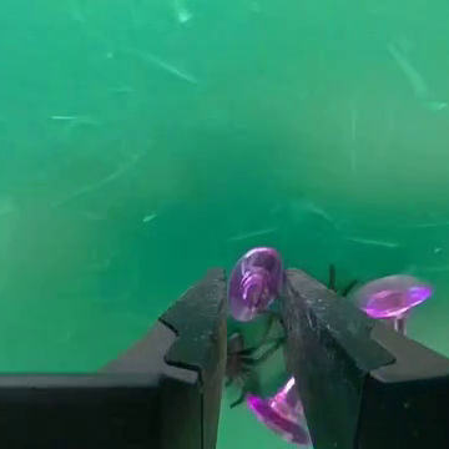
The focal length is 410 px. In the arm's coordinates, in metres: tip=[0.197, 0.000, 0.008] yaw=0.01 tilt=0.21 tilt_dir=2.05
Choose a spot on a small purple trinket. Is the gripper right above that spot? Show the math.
Small purple trinket: at (253, 281)
Spot straight below the gripper: (264, 274)
Error right in the picture ≈ -0.003 m
Error up in the picture ≈ -0.003 m
Picture right, in the arm's axes = (cos(yaw), sin(yaw)) = (cos(0.01), sin(0.01)) = (1.000, 0.010)
Picture up, in the arm's axes = (-sin(yaw), cos(yaw)) = (-0.010, 1.000)
Move = error right · picture right + error up · picture up = -0.003 · (1.000, 0.010) + (-0.003) · (-0.010, 1.000) = (-0.003, -0.003) m
Goal = tip + move = (0.197, 0.000) + (-0.003, -0.003) = (0.194, -0.003) m
Distance to move = √((-0.003)² + (-0.003)²) = 0.004 m
Lined up (within 0.02 m)? 0.004 < 0.02, so yes
